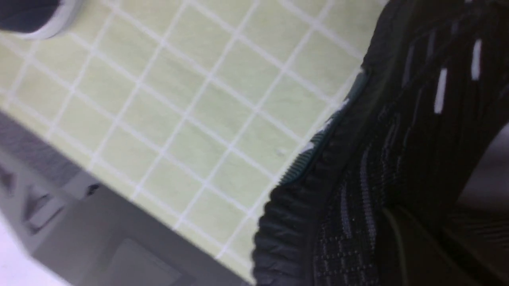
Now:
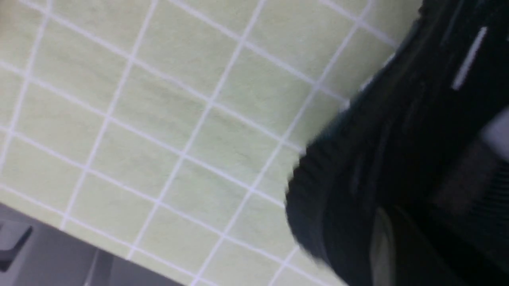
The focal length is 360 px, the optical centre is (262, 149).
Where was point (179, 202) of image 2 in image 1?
[178, 153]
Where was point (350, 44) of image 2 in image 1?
[307, 42]
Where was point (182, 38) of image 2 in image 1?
[196, 31]
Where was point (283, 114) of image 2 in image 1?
[259, 89]
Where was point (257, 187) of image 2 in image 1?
[234, 146]
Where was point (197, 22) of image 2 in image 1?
[207, 20]
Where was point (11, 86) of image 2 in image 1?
[80, 55]
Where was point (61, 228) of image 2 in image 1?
[89, 167]
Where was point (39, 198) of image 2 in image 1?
[80, 141]
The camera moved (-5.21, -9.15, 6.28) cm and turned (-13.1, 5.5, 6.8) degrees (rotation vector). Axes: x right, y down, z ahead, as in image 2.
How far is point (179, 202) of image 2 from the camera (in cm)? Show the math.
Same point in image 1: (178, 153)
Lens distortion: small
Corrected for the turn = (178, 153) rotated by (13.1, -5.5, -6.8) degrees = (134, 81)
Disparity in y = 81 - 202 = -121 px
Pixels from centre = 81 - 149 = -68 px
Depth = (focal length · move down - pixels from centre · move ahead) / disparity = (360 · (-9.15) - (-68) · 6.28) / (-121) = (-3294 - (-427.04)) / (-121) = -2866.96 / (-121) = 23.7 cm
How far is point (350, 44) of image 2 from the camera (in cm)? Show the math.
Same point in image 1: (307, 42)
Lens distortion: small
Corrected for the turn = (307, 42) rotated by (13.1, -5.5, -6.8) degrees = (256, -58)
Disparity in y = -58 - 44 = -102 px
Pixels from centre = -58 - 149 = -207 px
Depth = (focal length · move down - pixels from centre · move ahead) / disparity = (360 · (-9.15) - (-207) · 6.28) / (-102) = (-3294 - (-1299.96)) / (-102) = -1994.04 / (-102) = 19.5 cm
